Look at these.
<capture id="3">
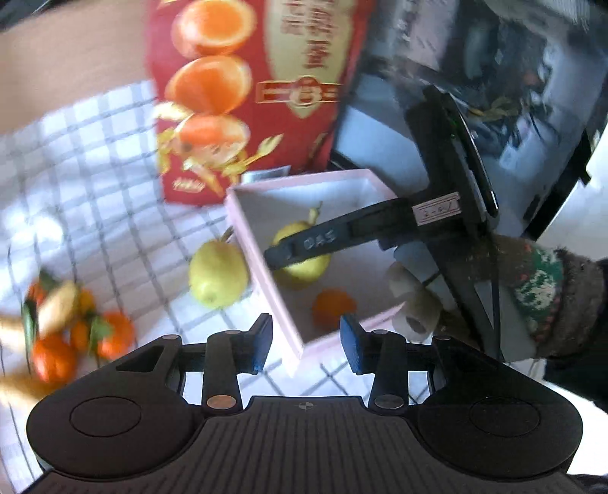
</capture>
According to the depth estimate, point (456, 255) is 5.7 inches from the camera.
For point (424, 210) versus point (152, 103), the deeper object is point (152, 103).
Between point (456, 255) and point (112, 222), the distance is 14.5 inches.
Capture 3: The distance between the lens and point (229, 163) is 12.9 inches.
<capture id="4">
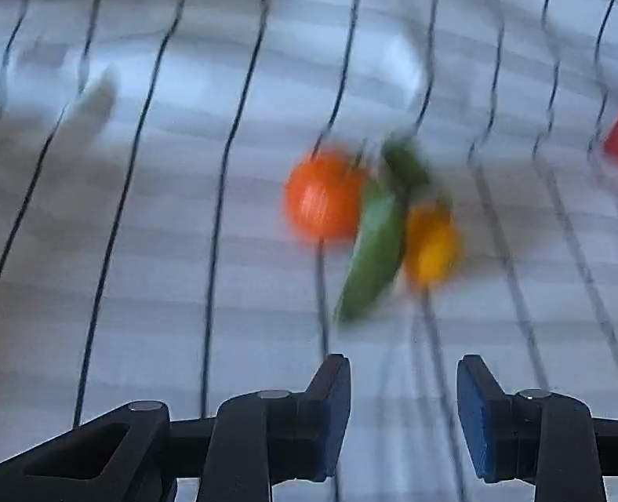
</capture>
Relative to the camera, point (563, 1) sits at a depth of 13.4 inches.
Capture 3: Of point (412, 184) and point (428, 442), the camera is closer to point (428, 442).
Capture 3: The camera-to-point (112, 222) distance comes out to 11.9 inches.
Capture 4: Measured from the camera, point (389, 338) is 9.5 inches away.
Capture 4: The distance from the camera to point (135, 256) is 9.8 inches.
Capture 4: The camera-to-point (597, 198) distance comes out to 12.9 inches.
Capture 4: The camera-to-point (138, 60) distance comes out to 11.1 inches.
